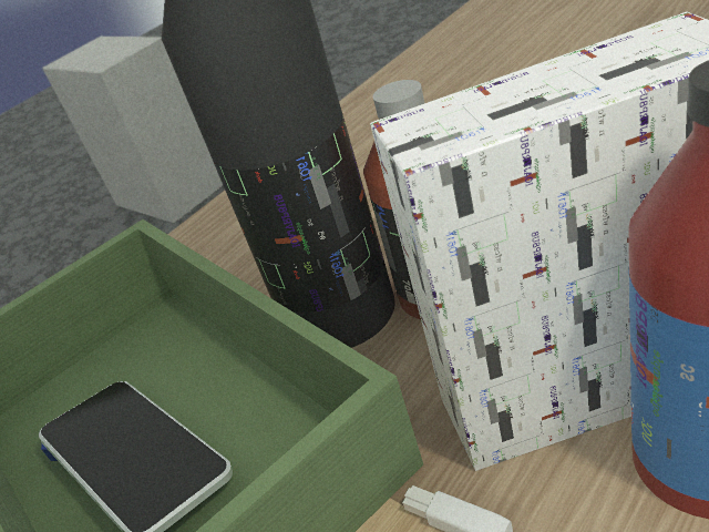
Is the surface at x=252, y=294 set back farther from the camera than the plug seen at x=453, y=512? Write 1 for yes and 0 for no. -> 1
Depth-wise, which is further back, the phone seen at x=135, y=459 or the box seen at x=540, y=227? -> phone
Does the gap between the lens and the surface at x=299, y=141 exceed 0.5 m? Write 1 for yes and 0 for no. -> 0
